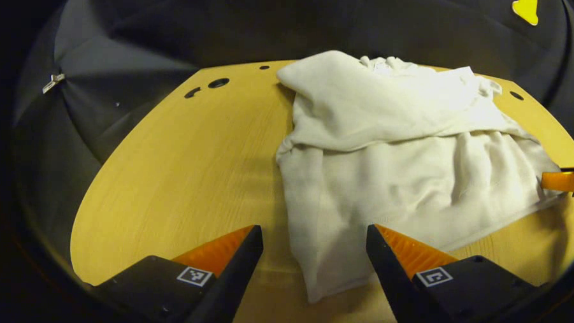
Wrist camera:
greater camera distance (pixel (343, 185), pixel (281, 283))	Pixel (343, 185)
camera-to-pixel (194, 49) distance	444 millimeters
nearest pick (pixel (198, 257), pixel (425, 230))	Pixel (198, 257)
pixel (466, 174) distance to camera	164 millimeters
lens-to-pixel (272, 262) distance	162 millimeters
